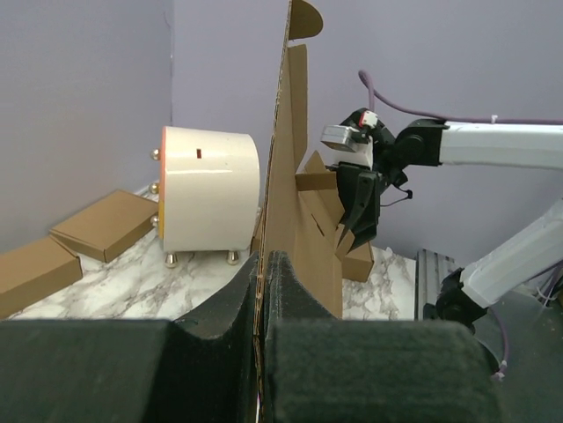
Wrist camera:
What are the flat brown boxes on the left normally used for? Cardboard boxes like these are normally used for packing, storing or shipping things.
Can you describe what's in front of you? A tall piece of brown cardboard stands upright in the middle of my view, with a white and black robot arm reaching toward it from the right. Behind it, a white drum-shaped object with an orange rim and flat brown cardboard boxes rest on a marble-patterned surface. The walls behind are plain and greyish.
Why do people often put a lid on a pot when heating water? A lid keeps the heat and steam in, so the water boils sooner.
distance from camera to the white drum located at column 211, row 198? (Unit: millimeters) about 601 millimetres
